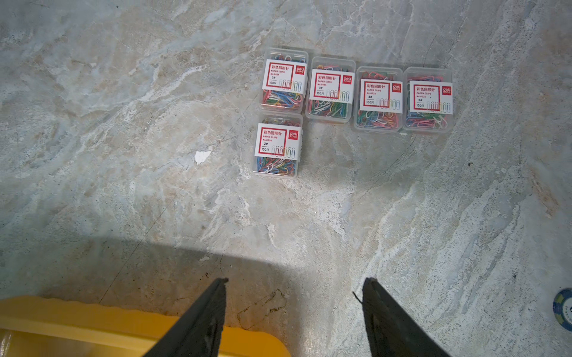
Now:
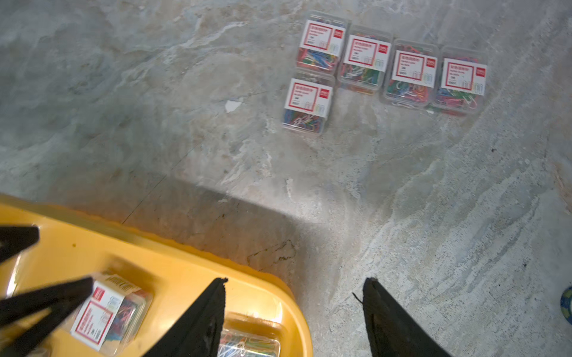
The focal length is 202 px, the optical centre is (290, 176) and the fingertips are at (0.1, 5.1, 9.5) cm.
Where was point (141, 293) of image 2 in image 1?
out of view
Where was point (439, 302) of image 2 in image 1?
[437, 329]
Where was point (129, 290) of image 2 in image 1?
out of view
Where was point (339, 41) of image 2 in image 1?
[301, 78]
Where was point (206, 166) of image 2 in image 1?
[182, 224]
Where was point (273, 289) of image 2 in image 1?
out of view
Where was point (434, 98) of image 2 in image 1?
[404, 122]
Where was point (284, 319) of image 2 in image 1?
out of view
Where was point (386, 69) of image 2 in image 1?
[353, 100]
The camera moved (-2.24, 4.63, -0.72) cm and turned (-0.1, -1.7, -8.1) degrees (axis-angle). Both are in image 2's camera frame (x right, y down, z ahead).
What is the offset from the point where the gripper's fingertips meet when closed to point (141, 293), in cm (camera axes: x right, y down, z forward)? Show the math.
Match in image 1: out of view, so can't triangulate
Depth by eye ~ 21.2 cm
Right of the camera ~ -15.7 cm
Down from the camera ~ 11.5 cm
Offset = (right, down, depth) - fingertips = (-15.7, 11.5, 21.2) - (0.1, 5.1, 9.5) = (-15.8, 6.4, 11.7) cm
Between the fingers? no
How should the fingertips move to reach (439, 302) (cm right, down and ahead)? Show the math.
Match in image 1: (437, 329)
Lens distortion: small
With the camera's turn undone = (437, 329) rotated by (0.1, 1.7, 8.1) degrees = (422, 352)
Shift in y = 352 - 302 = 50 px
Pixels from centre = 352 - 176 = 176 px
Depth = (focal length * move down - pixels from centre * move ahead) / shift = (202 * 4.63 - 176 * (-0.72)) / 50 = (935.26 - (-126.72)) / 50 = 1061.98 / 50 = 21.2 cm
Right of the camera ~ 15.8 cm
Down from the camera ~ 12.4 cm
Offset = (right, down, depth) - fingertips = (15.8, 12.4, 21.2) - (0.1, 5.1, 9.5) = (15.7, 7.3, 11.7) cm
Between the fingers? no
